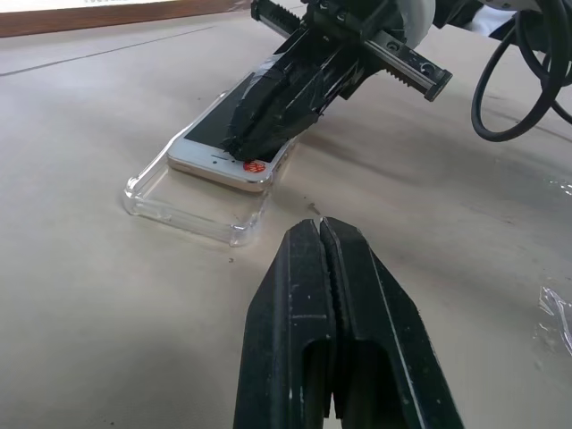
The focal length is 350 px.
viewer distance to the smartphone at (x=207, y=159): 160 mm.
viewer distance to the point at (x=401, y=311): 63 mm.
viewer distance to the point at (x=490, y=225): 179 mm.
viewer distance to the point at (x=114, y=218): 133 mm.
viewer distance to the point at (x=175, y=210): 142 mm.
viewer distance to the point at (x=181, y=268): 123 mm.
